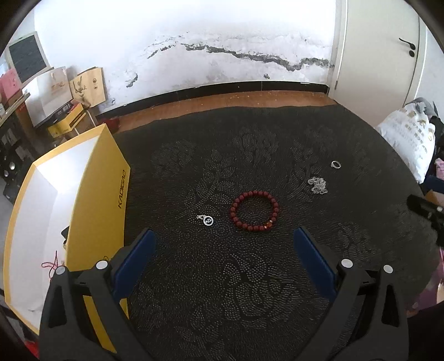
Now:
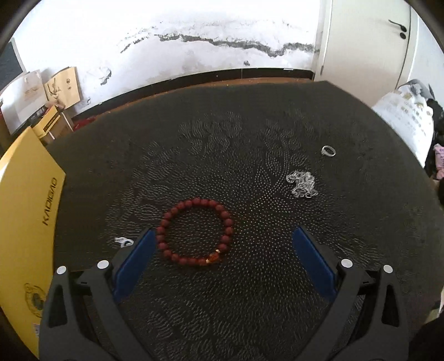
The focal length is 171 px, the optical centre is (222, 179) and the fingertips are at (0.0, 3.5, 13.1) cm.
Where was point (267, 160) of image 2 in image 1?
[295, 169]
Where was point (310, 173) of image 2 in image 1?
[323, 178]
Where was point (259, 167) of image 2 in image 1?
[291, 173]
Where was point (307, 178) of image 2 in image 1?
[321, 182]
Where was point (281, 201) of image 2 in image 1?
[305, 194]
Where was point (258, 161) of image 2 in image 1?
[290, 169]
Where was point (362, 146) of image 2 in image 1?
[362, 162]
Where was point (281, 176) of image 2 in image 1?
[305, 180]
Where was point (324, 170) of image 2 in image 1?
[332, 177]
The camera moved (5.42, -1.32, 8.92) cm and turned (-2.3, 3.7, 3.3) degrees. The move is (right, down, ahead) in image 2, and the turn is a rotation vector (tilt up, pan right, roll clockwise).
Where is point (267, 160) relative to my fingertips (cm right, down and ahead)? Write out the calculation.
Match in image 1: (295, 169)
Lens distortion: too large to triangulate
Depth ~ 18.4 cm
Right of the camera ~ 5.0 cm
Down from the camera ~ -2.1 cm
Offset = (right, down, depth) - fingertips = (5.0, -2.1, 18.4) - (0.0, 3.5, 13.1) = (5.0, -5.6, 5.3) cm
If I closed now, would that point be between the fingertips? no
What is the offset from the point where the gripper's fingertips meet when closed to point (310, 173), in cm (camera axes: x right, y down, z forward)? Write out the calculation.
Match in image 1: (323, 178)
Lens distortion: too large to triangulate
Depth ~ 17.1 cm
Right of the camera ~ 9.7 cm
Down from the camera ~ -0.7 cm
Offset = (right, down, depth) - fingertips = (9.7, -0.7, 17.1) - (0.0, 3.5, 13.1) = (9.7, -4.2, 4.0) cm
If I closed now, would that point be between the fingertips? no
